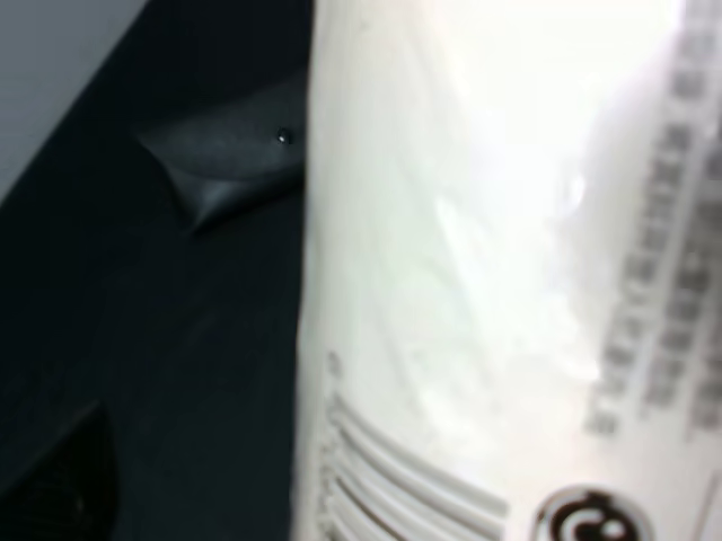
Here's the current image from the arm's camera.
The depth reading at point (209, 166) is 16.5 in.
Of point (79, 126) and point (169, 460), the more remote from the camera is point (79, 126).
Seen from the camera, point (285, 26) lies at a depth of 18.5 in.
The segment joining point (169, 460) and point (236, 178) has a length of 6.5 in.
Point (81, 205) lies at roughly 17.8 in from the camera.
